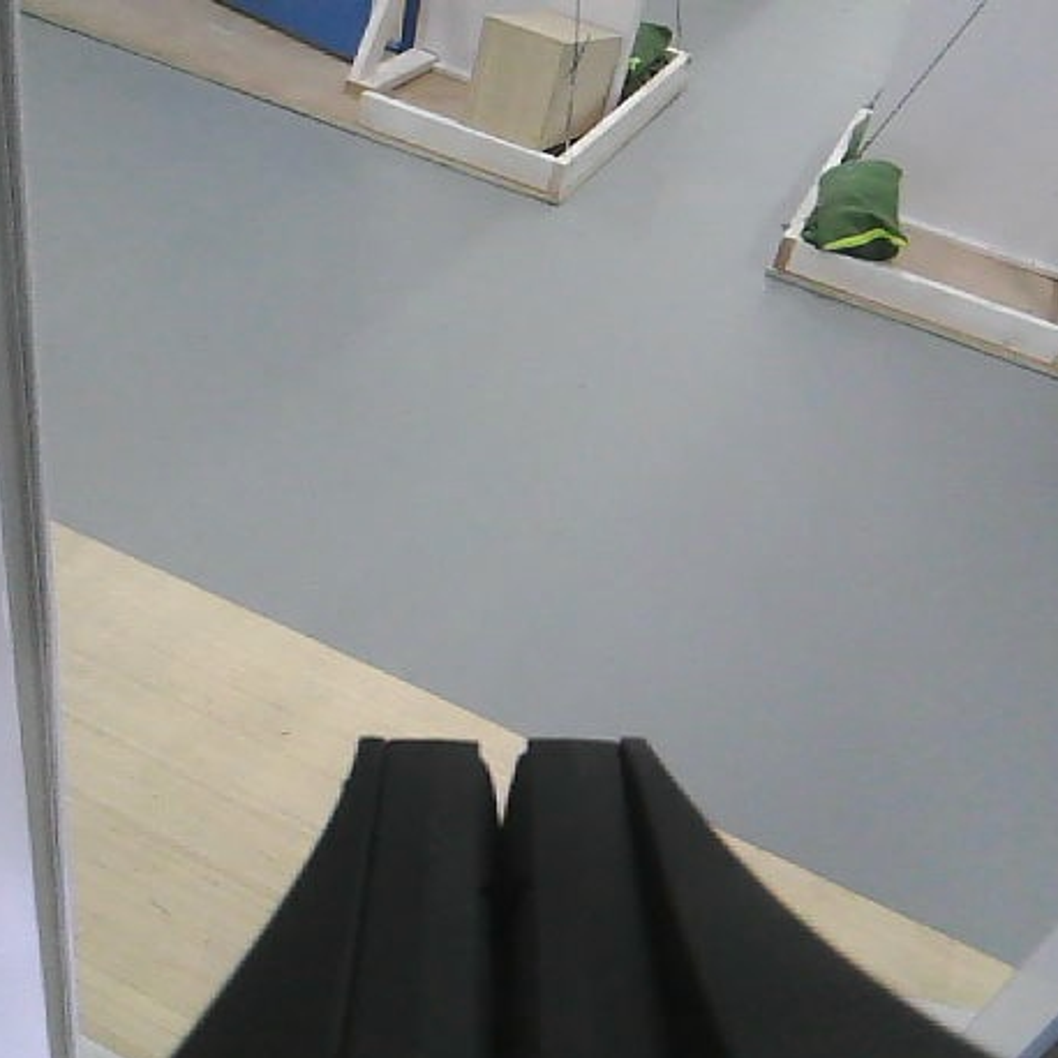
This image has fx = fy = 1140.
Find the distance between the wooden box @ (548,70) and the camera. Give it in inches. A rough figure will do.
Roughly 101 in.

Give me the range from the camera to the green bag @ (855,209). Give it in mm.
Depth: 2481 mm.

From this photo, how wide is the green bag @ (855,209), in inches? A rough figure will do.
Something like 7 in.

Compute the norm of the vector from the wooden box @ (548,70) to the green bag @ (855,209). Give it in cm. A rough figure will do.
74 cm

